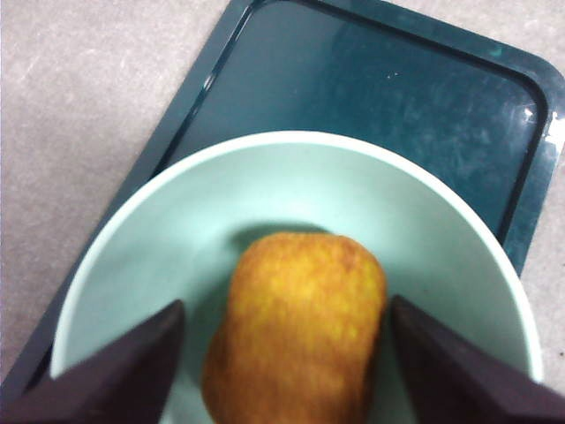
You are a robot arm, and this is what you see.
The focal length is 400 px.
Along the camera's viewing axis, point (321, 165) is 0.129 meters out.
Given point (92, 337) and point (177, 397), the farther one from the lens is point (177, 397).
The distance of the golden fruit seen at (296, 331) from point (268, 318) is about 0.008 meters.
